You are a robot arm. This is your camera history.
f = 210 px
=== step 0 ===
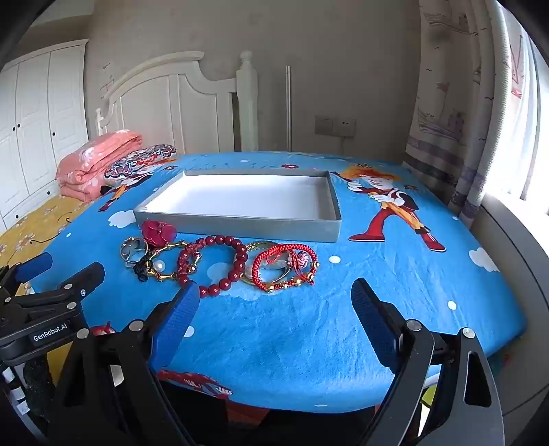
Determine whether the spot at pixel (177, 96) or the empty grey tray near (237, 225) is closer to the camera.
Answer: Pretty sure it's the empty grey tray near (237, 225).
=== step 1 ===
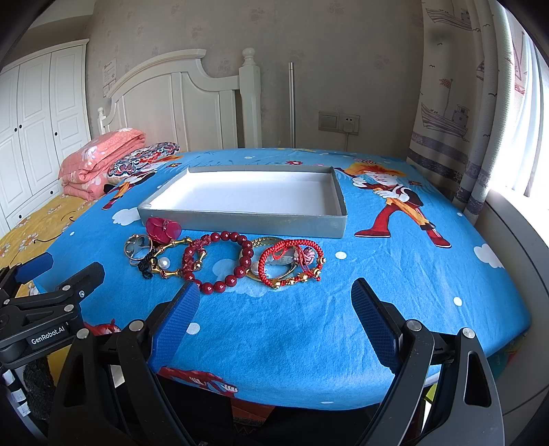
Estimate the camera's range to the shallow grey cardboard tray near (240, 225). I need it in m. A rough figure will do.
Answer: 0.25 metres from the camera.
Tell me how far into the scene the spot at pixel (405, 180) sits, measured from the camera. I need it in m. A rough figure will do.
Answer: Depth: 0.42 metres.
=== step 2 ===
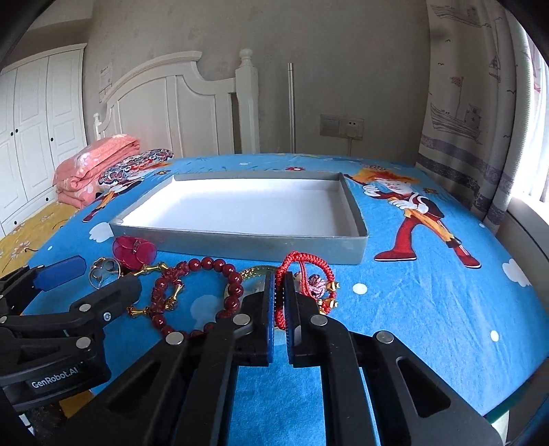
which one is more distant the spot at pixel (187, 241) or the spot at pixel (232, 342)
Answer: the spot at pixel (187, 241)
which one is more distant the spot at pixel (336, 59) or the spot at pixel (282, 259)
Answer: The spot at pixel (336, 59) sits farther back.
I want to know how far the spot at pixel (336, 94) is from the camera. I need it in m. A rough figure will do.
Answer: Somewhere near 0.69 metres.
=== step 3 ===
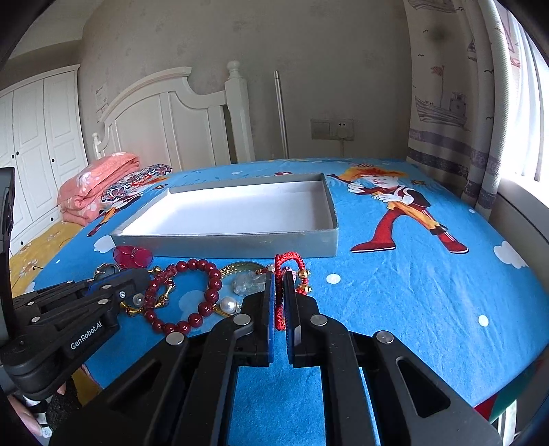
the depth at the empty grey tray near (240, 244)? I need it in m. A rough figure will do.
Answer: It's about 0.20 metres away.
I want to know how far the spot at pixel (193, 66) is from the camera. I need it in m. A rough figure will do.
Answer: It's 0.78 metres away.
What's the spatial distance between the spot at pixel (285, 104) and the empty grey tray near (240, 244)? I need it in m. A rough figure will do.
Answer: About 0.79 metres apart.
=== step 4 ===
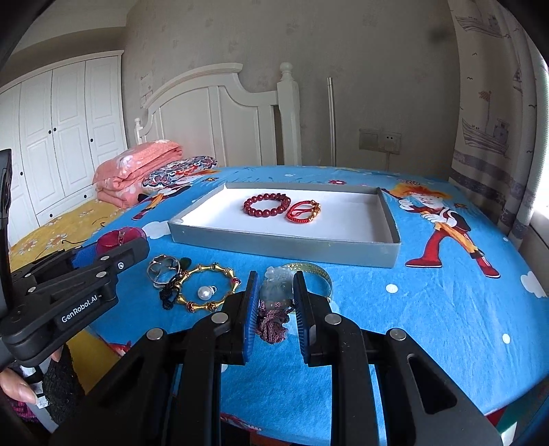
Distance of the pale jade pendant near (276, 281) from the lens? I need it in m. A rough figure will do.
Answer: Close to 0.12 metres.
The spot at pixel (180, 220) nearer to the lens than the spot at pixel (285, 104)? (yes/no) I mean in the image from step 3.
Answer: Yes
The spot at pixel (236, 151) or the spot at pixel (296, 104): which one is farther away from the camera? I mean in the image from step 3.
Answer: The spot at pixel (236, 151), I'd say.
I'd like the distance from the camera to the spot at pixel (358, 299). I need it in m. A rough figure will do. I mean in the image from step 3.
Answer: I'd say 0.15 metres.
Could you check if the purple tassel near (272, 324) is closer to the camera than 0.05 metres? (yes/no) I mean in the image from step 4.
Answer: No
